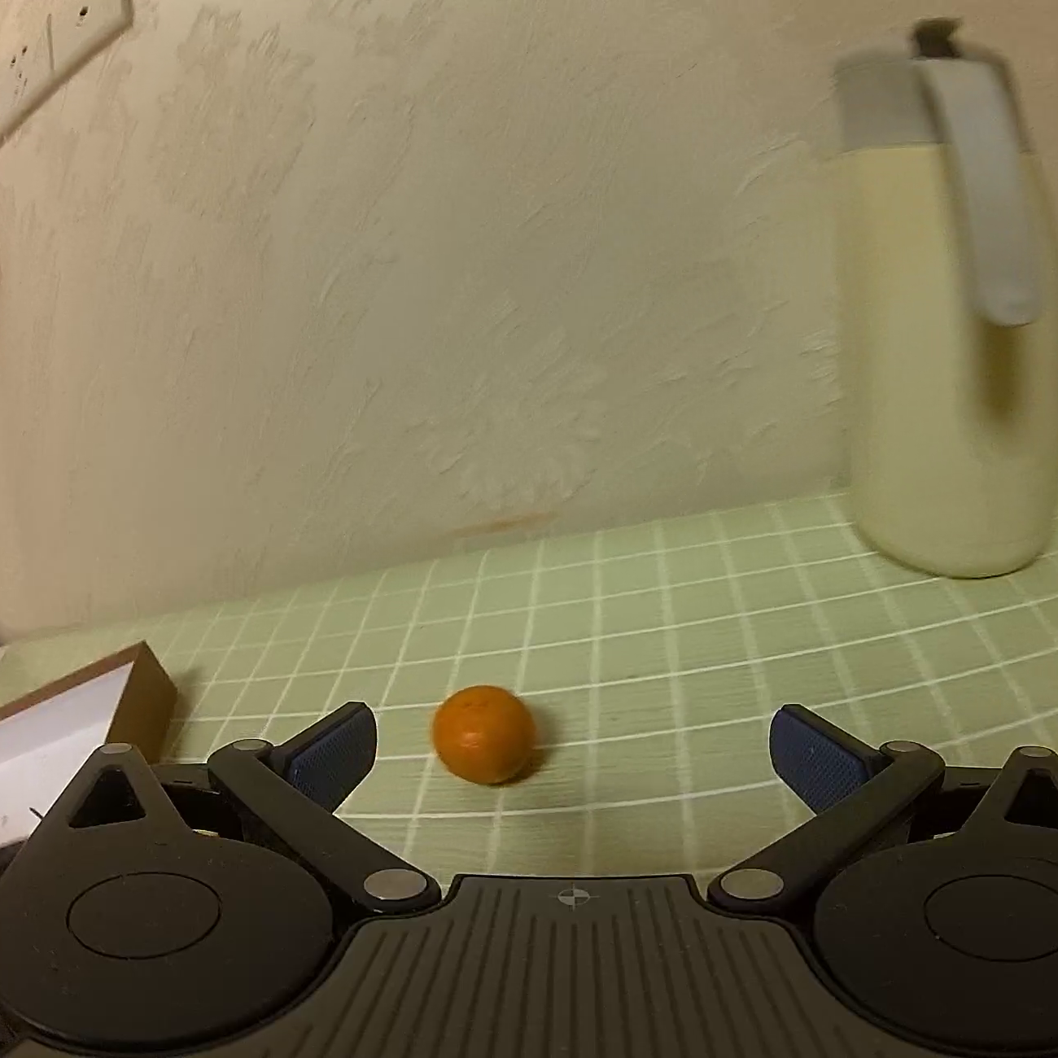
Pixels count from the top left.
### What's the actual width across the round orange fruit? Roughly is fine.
Approximately 42 mm.

